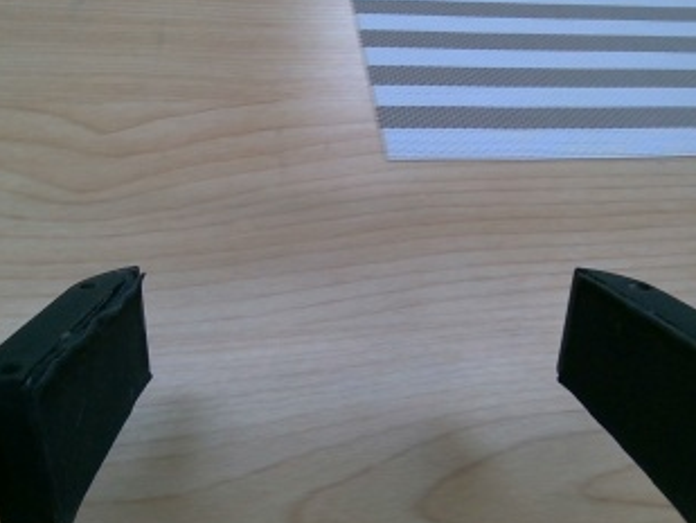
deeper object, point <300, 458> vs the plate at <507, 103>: Not found.
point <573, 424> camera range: 12.7 cm.
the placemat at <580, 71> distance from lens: 20.2 cm.
